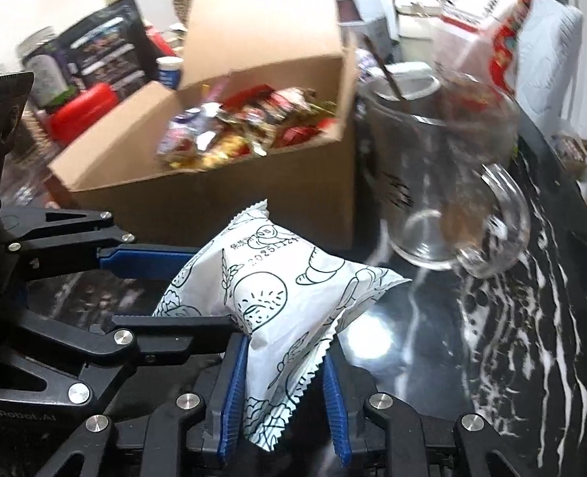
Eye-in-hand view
Work out how far the black marble table at x=515, y=318 is from the camera's viewpoint. No need to be exact. Answer: Approx. 15cm.
Which has more distance from the camera: the spot at x=532, y=402 or the open cardboard box at x=240, y=198? Answer: The open cardboard box at x=240, y=198.
Which is more close to camera, the white snack packet at x=285, y=303 or the spot at x=163, y=195? Answer: The white snack packet at x=285, y=303.
Camera-to-spot at x=534, y=169 range? No need to be exact. Answer: Approx. 24cm.
i need the depth for the spot at x=124, y=415
No need to be exact. Answer: Approx. 16cm.
How far is the white snack packet at x=285, y=303 from the black marble table at x=515, y=318? No need to be exact. Answer: Approx. 15cm.
How much distance separates the camera from the spot at x=67, y=48? No need to be exact. Answer: Approx. 31cm.
